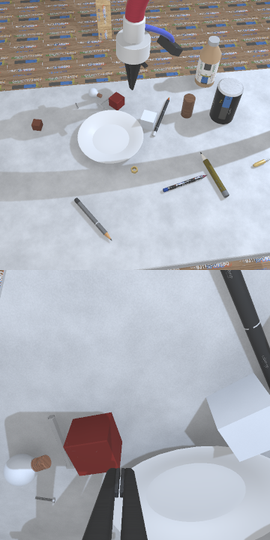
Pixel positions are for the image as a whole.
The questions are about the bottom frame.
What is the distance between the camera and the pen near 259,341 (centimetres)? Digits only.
15
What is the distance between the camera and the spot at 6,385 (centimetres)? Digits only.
19
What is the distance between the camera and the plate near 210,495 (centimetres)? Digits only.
25
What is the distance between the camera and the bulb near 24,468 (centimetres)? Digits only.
21
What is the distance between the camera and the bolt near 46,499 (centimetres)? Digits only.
26
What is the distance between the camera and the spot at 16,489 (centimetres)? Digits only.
26
